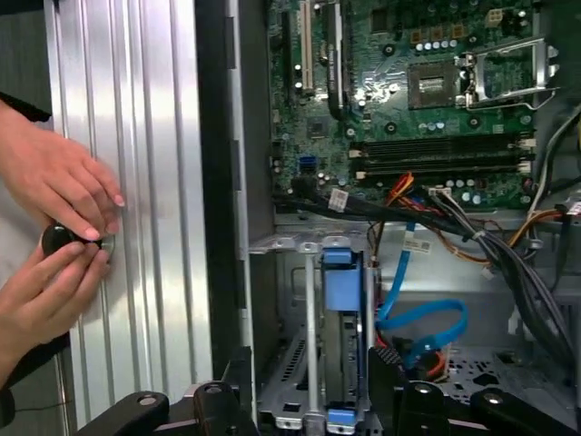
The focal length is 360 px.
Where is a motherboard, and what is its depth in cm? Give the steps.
Position in the image: (379, 94)
Edge pixels: (271, 105), (531, 105)
Size in pixels = 531 - 271 = 260 px
Real size ≈ 23.7 cm
Distance from the camera = focal length · real size / size in pixels = 360 · 23.7 / 260 = 32.8 cm
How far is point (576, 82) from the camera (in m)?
0.270
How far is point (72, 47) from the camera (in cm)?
44.4
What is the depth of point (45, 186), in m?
0.387
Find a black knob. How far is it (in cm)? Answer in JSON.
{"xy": [57, 235], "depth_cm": 39.8}
